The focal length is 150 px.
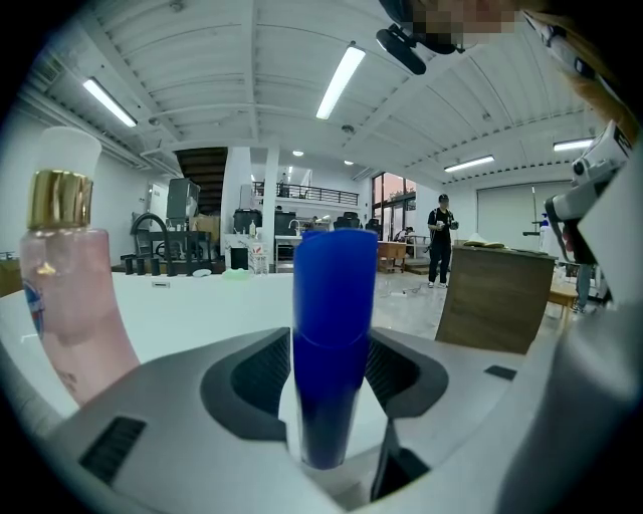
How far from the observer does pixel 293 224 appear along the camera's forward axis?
9.702 ft

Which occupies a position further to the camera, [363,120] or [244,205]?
[244,205]

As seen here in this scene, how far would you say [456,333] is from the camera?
574mm

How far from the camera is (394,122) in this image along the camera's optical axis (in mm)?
2026

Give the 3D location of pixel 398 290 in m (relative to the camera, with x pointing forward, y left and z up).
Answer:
(2.289, -1.185, -0.566)

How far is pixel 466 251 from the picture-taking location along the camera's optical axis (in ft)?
1.813

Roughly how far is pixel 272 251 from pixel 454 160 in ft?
15.332

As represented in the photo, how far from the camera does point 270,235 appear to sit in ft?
8.876

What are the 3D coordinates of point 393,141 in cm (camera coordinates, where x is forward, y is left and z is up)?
(252.8, -139.9, 235.4)

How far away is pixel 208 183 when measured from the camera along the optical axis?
3146mm

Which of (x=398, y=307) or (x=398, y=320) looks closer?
(x=398, y=320)

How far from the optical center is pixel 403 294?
2057 millimetres

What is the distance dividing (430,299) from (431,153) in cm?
321.2

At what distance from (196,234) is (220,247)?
29.80 inches

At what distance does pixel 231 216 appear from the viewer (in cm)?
291.2

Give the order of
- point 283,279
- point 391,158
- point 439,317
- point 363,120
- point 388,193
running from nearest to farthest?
point 283,279 → point 439,317 → point 363,120 → point 391,158 → point 388,193

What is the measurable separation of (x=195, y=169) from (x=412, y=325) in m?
5.015
